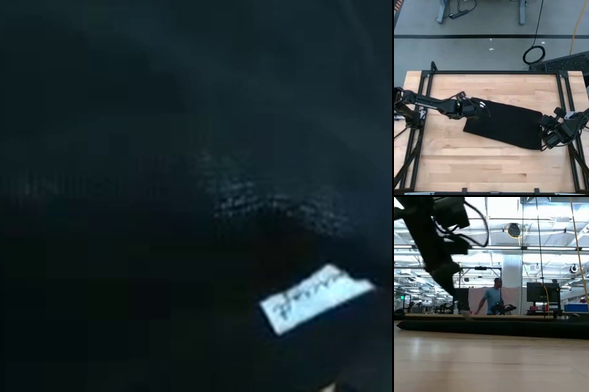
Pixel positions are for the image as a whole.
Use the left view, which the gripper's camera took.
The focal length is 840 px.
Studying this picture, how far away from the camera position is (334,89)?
7.03 inches

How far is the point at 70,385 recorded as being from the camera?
0.161 metres

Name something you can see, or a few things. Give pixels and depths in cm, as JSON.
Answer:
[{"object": "small white label", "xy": [318, 302], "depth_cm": 16.8}]

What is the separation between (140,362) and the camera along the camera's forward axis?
164 mm

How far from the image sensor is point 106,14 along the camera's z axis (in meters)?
0.175
